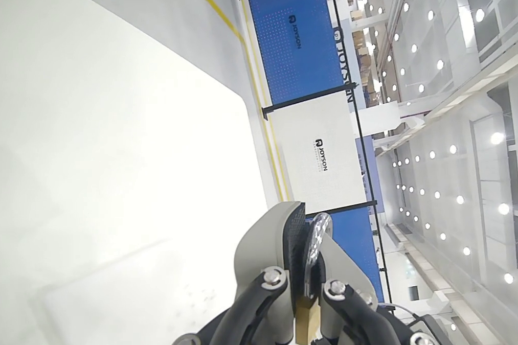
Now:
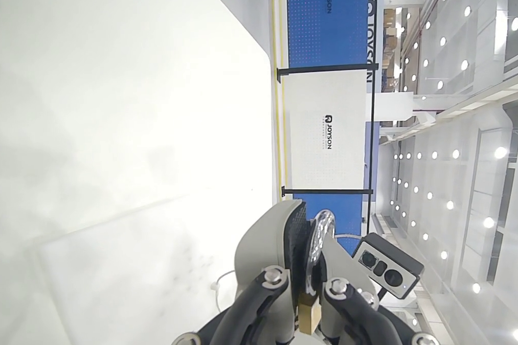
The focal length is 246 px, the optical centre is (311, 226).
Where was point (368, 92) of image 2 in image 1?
[351, 111]
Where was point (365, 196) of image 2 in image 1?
[370, 208]
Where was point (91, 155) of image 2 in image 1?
[82, 211]
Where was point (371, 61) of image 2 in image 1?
[348, 81]
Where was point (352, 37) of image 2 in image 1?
[326, 64]
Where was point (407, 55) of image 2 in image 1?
[383, 68]
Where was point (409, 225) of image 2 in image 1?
[424, 228]
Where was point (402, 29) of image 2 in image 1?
[373, 46]
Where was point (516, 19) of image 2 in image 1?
[479, 10]
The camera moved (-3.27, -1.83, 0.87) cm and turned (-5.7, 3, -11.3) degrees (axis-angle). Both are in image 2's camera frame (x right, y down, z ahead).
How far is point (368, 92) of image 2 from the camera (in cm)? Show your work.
In image 1: (351, 111)
Lens distortion: small
Without the rotation = (351, 111) rotated by (5.7, -3, 11.3) degrees = (365, 91)
Shift in x = 365 − 368 = -3 px, too small to triangulate
Estimated depth ≈ 267.2 cm
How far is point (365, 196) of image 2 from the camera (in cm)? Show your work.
In image 1: (370, 208)
Lens distortion: small
Without the rotation = (370, 208) rotated by (5.7, -3, 11.3) degrees = (362, 194)
Shift in x = 362 − 365 = -3 px, too small to triangulate
Estimated depth ≈ 303.3 cm
